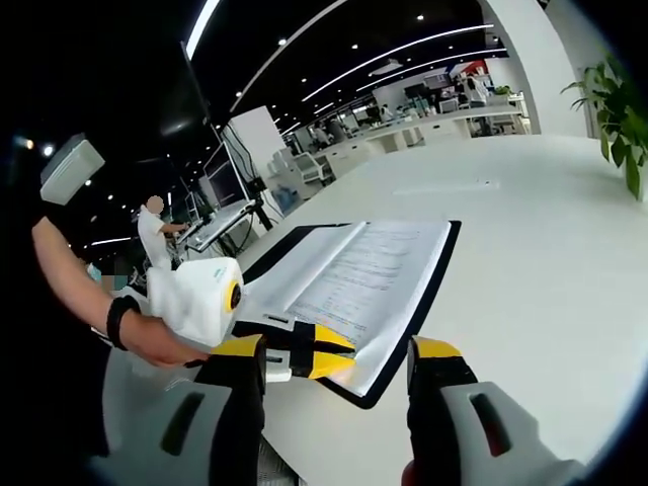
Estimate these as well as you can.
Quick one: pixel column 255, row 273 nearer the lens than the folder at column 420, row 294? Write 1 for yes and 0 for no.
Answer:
0
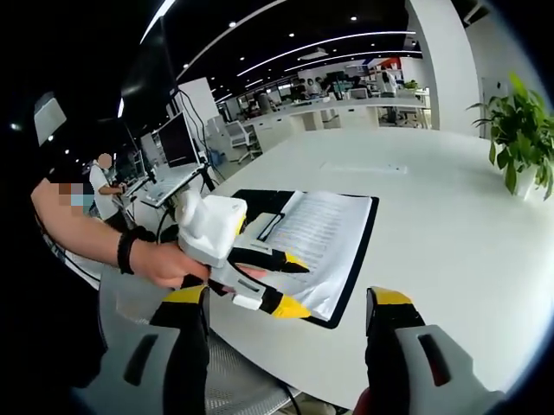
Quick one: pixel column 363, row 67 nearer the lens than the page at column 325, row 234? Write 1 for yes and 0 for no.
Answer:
0
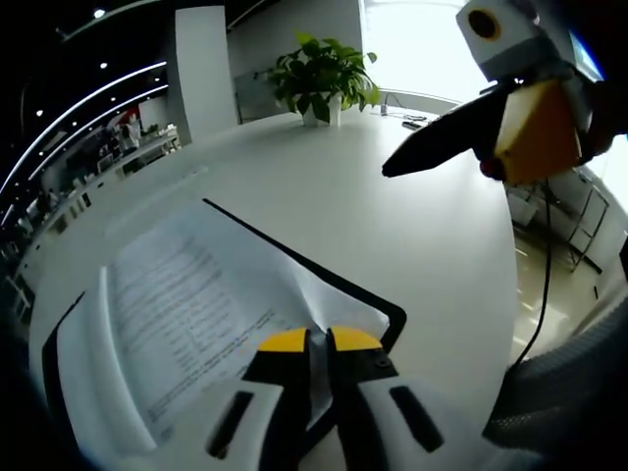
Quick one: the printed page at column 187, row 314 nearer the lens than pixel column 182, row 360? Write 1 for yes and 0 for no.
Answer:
0
